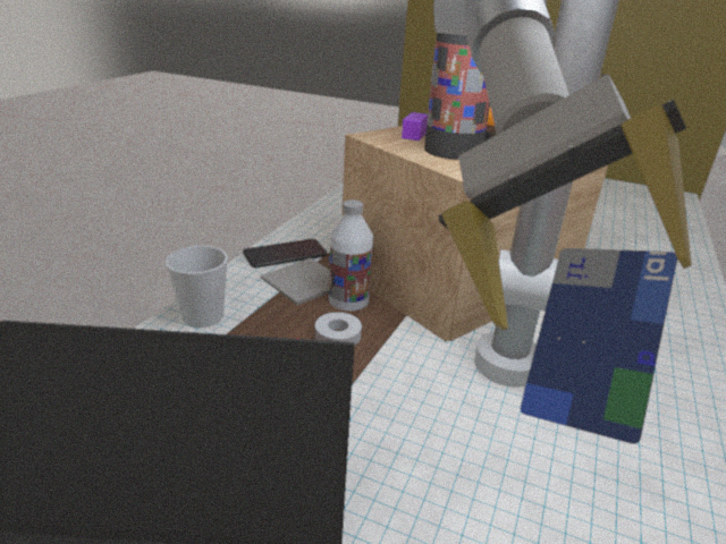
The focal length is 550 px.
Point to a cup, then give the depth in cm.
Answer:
(199, 287), 78.6 cm

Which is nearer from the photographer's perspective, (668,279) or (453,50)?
(668,279)

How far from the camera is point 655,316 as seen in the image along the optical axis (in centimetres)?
23.7

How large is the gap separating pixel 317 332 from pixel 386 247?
18.1cm

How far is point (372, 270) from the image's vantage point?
931 mm

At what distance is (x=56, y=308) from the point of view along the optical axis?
2.059 metres

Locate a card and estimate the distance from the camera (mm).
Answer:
[600, 341], 248 mm

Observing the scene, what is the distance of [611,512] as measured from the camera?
581 mm

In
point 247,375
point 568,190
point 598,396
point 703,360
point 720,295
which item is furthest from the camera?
point 720,295

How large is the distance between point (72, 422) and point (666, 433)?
67.4 cm

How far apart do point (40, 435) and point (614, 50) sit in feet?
4.922

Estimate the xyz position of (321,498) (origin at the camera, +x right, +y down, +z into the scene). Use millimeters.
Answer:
(-38, 208, 507)

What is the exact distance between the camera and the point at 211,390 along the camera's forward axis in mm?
501

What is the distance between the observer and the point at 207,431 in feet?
1.654

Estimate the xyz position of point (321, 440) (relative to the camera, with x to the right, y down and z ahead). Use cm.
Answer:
(-3.8, 15.4, 50.4)

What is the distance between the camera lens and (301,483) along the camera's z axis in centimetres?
50.7

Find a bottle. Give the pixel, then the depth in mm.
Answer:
[351, 260], 849 mm

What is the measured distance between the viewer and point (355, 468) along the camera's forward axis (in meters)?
0.614

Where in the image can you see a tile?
(300, 281)

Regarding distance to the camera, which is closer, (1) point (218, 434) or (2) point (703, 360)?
(1) point (218, 434)

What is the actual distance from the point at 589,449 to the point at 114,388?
0.532 m
